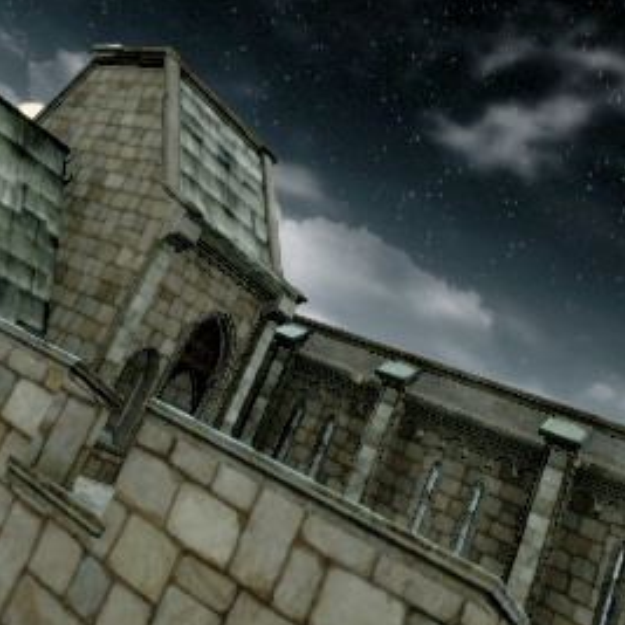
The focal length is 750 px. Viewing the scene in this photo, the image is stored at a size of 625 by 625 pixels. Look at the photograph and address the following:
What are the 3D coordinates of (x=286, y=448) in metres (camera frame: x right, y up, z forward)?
(-0.83, -3.28, 20.22)

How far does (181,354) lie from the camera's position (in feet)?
48.4

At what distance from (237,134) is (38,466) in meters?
12.9

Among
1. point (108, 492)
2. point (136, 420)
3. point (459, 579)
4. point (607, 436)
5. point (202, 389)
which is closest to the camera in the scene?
point (459, 579)

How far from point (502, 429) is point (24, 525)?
13.5 m

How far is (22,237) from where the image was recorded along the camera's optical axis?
13576mm

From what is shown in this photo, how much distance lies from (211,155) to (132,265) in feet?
12.4

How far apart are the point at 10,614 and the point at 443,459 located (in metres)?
13.9

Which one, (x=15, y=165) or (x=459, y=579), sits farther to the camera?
(x=15, y=165)

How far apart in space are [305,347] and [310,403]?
1.45 metres

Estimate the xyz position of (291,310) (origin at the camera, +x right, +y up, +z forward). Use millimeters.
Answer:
(-549, 136, 16577)

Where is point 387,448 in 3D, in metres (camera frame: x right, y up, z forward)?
(1.51, -2.90, 18.57)

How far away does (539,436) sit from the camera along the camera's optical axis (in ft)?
56.8

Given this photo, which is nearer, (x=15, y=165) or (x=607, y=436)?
(x=15, y=165)

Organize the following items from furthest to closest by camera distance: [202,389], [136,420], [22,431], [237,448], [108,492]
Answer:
[202,389], [136,420], [108,492], [22,431], [237,448]

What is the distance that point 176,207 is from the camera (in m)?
13.3

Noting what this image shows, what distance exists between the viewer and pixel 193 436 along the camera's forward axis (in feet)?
16.4

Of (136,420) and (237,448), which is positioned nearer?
(237,448)

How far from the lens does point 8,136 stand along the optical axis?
13764 millimetres

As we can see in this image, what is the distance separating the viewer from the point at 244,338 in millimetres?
16078

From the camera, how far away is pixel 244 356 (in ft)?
53.1

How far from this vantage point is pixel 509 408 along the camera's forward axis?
17856mm

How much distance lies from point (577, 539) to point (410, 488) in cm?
334
